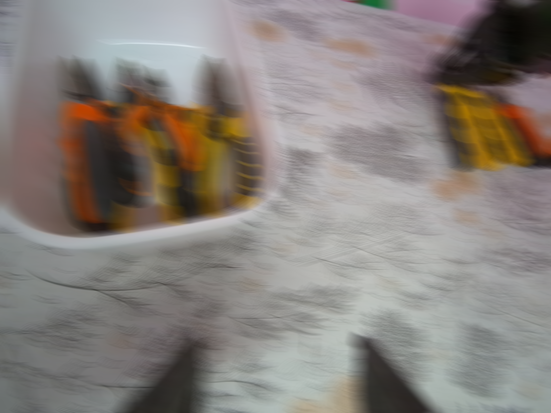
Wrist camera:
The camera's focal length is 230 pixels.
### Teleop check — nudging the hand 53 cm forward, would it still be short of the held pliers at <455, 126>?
nope

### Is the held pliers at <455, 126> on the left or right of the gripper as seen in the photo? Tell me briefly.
Going by the photo, right.

